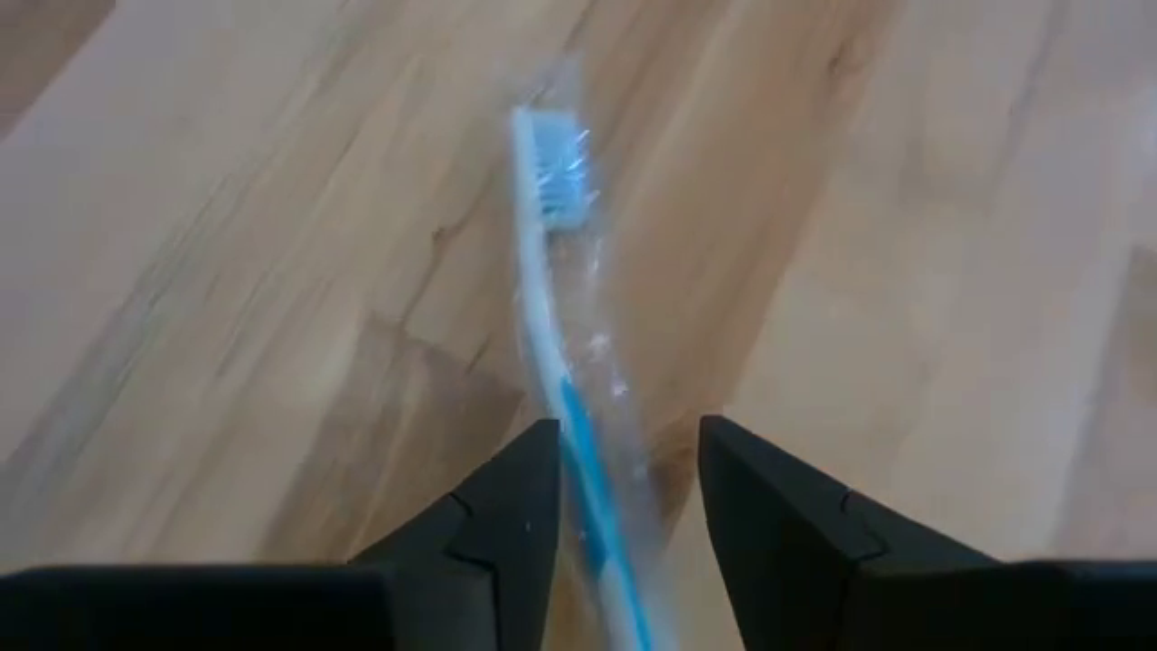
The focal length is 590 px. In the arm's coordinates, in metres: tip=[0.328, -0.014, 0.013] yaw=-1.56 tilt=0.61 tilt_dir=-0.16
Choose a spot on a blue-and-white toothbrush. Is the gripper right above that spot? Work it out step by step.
Blue-and-white toothbrush: pixel (552, 353)
Going straight down, the gripper lands at: (614, 441)
Error right in the image ≈ -0.015 m
Error up in the image ≈ 0.019 m
Image right, in the arm's axes = (cos(yaw), sin(yaw)) = (cos(-1.56), sin(-1.56)) = (0.011, -1.000)
Image up, in the arm's axes = (-sin(yaw), cos(yaw)) = (1.000, 0.011)
Move = error right * image right + error up * image up = -0.015 * (0.011, -1.000) + 0.019 * (1.000, 0.011) = (0.019, 0.015) m
Goal = tip + move = (0.328, -0.014) + (0.019, 0.015) = (0.347, 0.001) m
Distance to move = sqrt(0.019^2 + 0.015^2) = 0.024 m
Lined up (within 0.02 m)? 0.024 >= 0.02, so no
